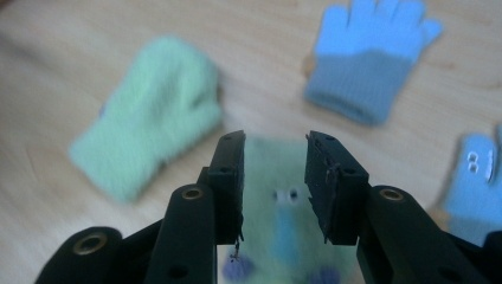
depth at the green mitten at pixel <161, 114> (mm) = 170
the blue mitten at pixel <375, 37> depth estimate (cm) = 19.6
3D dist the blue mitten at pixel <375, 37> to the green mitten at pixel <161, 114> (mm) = 169
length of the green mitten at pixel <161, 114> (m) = 0.108
